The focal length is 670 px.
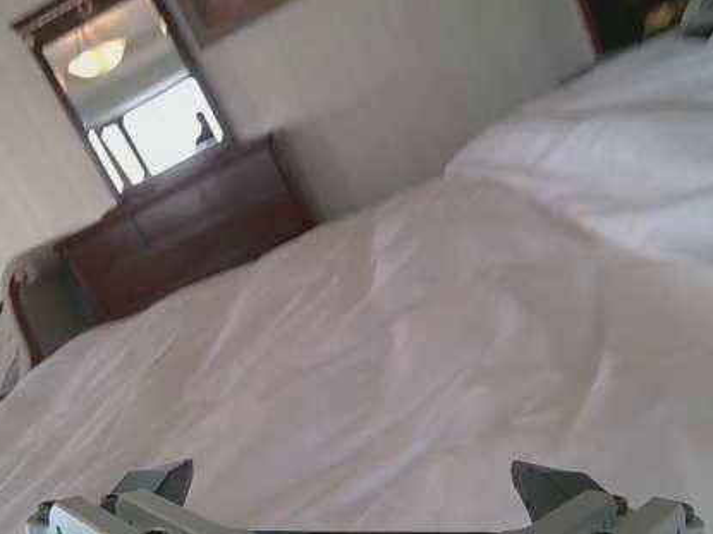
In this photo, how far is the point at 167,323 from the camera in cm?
126.3

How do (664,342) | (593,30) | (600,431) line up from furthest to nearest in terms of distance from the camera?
(593,30), (664,342), (600,431)

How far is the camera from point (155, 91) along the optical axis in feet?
10.596

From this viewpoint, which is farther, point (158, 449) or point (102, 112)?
point (102, 112)

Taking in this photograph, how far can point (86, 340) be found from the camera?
1530 millimetres

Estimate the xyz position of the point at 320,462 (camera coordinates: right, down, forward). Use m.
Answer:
(-0.030, 0.162, 0.544)

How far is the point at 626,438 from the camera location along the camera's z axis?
377mm

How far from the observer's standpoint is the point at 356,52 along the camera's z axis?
3.248 m

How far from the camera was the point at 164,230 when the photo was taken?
2958mm

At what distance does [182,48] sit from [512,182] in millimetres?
2491

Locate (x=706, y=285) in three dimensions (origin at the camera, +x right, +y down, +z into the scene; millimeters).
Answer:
(273, 16, 537)

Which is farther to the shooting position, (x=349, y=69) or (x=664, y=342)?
(x=349, y=69)

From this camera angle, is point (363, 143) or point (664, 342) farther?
point (363, 143)

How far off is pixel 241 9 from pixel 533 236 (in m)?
2.730

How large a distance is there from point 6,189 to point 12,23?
0.786 metres

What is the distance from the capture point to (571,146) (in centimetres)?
91.7

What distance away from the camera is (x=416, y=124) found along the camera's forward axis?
131.11 inches

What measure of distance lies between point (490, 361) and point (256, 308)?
58.8cm

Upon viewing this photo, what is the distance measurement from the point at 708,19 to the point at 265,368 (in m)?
1.551

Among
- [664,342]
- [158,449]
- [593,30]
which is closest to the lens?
[664,342]

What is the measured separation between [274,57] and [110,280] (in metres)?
1.294

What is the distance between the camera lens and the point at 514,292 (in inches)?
26.57

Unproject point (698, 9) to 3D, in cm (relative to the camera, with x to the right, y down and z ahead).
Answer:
(86.8, -65.3, 180.5)
